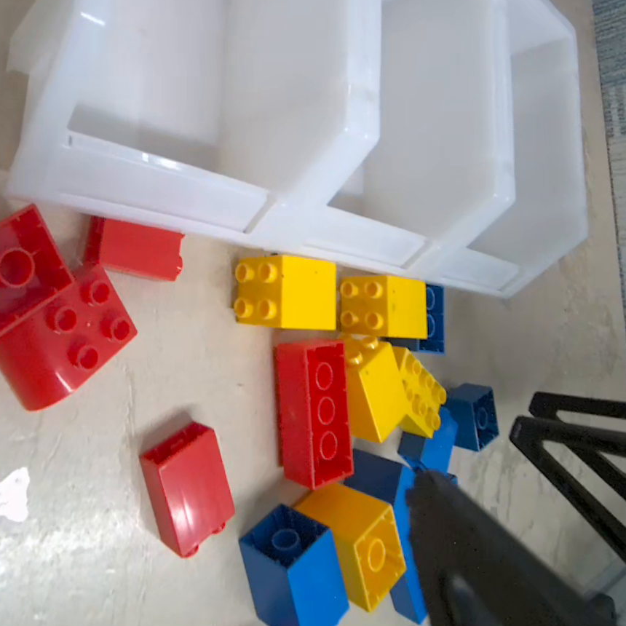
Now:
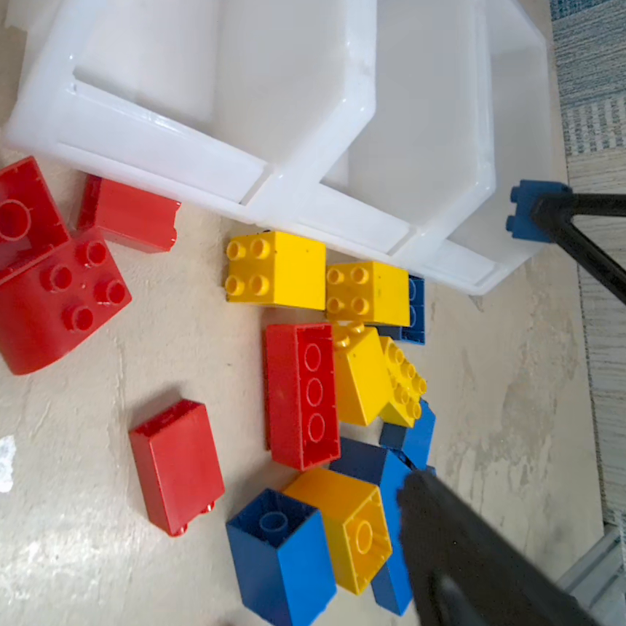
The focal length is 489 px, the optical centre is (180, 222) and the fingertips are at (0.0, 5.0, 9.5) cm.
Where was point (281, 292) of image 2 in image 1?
[288, 316]
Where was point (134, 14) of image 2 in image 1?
[135, 44]
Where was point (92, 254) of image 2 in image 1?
[95, 293]
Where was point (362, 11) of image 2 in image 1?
[366, 33]
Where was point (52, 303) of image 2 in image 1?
[58, 343]
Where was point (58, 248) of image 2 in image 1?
[62, 291]
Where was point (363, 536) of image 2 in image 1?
[376, 554]
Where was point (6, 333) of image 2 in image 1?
[16, 371]
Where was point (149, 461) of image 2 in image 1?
[159, 486]
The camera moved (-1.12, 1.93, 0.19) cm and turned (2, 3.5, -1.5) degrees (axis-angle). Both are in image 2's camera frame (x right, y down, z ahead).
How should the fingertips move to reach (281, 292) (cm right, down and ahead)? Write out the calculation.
Same point in image 1: (288, 316)
Lens distortion: small
Without the rotation = (288, 316) rotated by (-2, -3.5, 1.5) degrees = (255, 335)
Parallax in y = 335 - 292 = 43 px
Pixels from centre = 335 - 222 = 113 px
Depth = (focal length · move down - pixels from centre · move ahead) / parallax = (489 · 1.93 - 113 · 0.19) / 43 = (943.77 - 21.47) / 43 = 922.3 / 43 = 21.4 cm
Right of the camera ≈ 4.4 cm
Down from the camera ≈ 2.9 cm
Offset = (right, down, depth) - fingertips = (4.4, 2.9, 21.4) - (0.0, 5.0, 9.5) = (4.4, -2.1, 11.9) cm
Between the fingers? no
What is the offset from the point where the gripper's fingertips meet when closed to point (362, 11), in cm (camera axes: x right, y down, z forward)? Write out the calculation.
Same point in image 1: (366, 33)
Lens distortion: small
Without the rotation = (366, 33) rotated by (-2, -3.5, 1.5) degrees = (335, 60)
Parallax in y = 60 - 11 = 49 px
Pixels from centre = 60 - 222 = -162 px
Depth = (focal length · move down - pixels from centre · move ahead) / parallax = (489 · 1.93 - (-162) · 0.19) / 49 = (943.77 - (-30.78)) / 49 = 974.55 / 49 = 19.9 cm
Right of the camera ≈ 7.4 cm
Down from the camera ≈ -8.1 cm
Offset = (right, down, depth) - fingertips = (7.4, -8.1, 19.9) - (0.0, 5.0, 9.5) = (7.4, -13.1, 10.4) cm
Between the fingers? no
